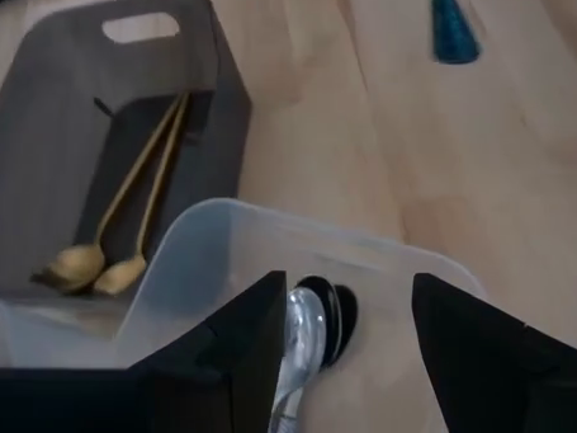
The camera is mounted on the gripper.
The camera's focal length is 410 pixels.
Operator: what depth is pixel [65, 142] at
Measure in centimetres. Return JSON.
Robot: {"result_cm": 31.4}
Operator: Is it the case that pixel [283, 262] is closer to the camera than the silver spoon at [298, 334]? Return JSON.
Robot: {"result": false}
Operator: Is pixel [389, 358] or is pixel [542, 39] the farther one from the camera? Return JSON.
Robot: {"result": "pixel [542, 39]"}
